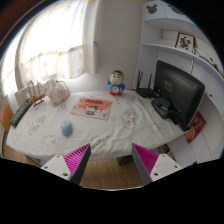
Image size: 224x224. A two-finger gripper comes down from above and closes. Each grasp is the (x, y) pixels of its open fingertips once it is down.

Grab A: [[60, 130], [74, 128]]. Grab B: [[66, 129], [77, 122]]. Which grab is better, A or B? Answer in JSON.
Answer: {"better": "A", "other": "finger_hits_object"}

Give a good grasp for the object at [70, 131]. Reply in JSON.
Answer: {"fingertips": [[60, 128], [73, 128]]}

